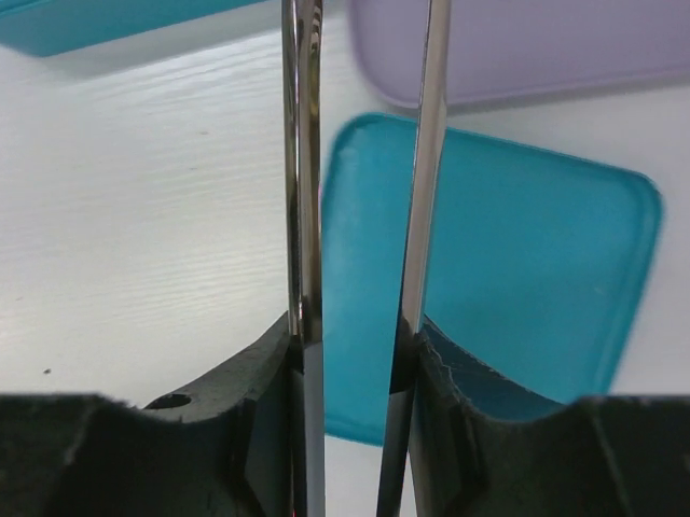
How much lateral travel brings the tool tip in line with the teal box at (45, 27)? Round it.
15 cm left

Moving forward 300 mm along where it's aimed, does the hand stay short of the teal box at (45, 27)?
no

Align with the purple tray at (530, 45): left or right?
right

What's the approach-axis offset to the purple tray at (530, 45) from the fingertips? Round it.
approximately 16 cm

